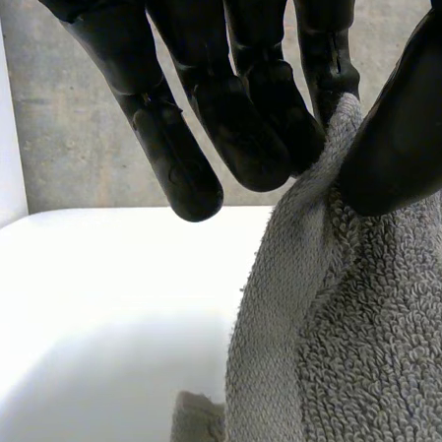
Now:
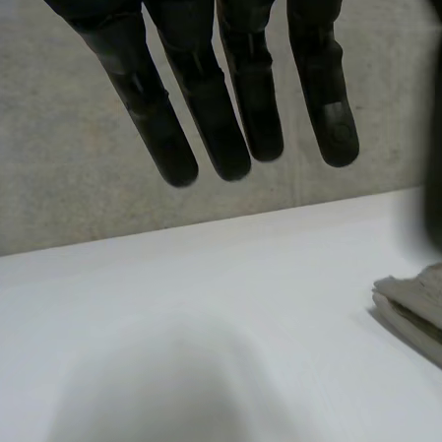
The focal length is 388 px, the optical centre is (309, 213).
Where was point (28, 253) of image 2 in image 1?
[147, 208]
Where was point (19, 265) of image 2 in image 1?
[141, 218]
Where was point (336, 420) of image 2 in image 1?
out of view
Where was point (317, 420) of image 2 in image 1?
out of view
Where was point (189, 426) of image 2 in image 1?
out of view
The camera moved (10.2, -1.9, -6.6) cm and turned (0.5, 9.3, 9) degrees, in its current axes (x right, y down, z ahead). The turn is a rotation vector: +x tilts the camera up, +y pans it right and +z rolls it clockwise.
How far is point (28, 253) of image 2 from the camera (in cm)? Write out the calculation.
Same point in image 1: (147, 208)
Lens distortion: too large to triangulate
Depth by eye ≈ 54.3 cm
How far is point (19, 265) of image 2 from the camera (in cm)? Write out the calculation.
Same point in image 1: (141, 218)
Lens distortion: too large to triangulate
Depth by eye ≈ 49.5 cm
